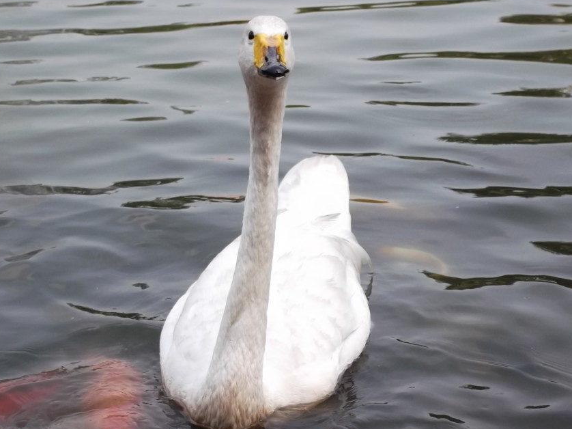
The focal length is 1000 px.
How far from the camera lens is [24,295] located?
7337mm

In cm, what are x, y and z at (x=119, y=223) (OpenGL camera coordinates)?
(-139, -8, -839)

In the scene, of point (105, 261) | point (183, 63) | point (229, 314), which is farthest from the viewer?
point (183, 63)

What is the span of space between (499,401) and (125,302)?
2766mm

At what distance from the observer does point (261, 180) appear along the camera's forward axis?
548 centimetres

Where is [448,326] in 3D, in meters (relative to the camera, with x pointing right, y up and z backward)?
(1.11, -0.76, -6.84)

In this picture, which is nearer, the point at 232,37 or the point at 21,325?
the point at 21,325

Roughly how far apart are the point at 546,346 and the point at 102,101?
20.7 ft

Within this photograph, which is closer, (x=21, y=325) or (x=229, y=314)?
(x=229, y=314)

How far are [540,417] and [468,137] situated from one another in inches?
180

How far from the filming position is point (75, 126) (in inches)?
415

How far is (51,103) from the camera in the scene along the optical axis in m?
11.1

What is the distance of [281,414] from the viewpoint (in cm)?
589

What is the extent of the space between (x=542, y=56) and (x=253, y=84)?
761cm

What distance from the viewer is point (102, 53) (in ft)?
41.5

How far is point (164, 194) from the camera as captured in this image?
29.2 feet

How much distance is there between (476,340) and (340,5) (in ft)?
27.3

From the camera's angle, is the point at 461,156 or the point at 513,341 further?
the point at 461,156

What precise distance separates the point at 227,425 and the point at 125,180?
158 inches

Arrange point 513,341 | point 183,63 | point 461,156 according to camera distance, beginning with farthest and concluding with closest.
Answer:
1. point 183,63
2. point 461,156
3. point 513,341

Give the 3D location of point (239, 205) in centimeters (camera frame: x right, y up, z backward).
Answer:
(-40, 8, -875)

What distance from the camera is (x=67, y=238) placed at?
814 centimetres

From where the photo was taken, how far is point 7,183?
9.16 meters
